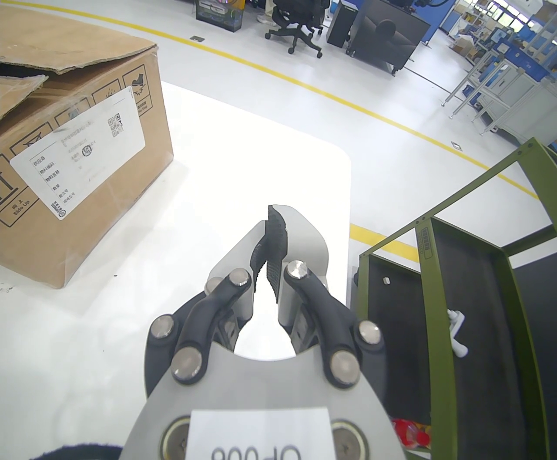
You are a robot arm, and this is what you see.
The green cart at (439, 305) appears at a camera distance of 0.50 m.
From the look of it, the surface at (474, 102) is 2.99 m from the camera.
Along the optical axis, the surface at (301, 94) is offset behind the surface at (149, 262) by 1.53 m.
From the look of it, the surface at (415, 352) is 0.76 m from the camera.
Measured from the camera, the closer of the surface at (281, 35) and the surface at (172, 53) is the surface at (172, 53).
The surface at (163, 143) is at a depth of 0.30 m.
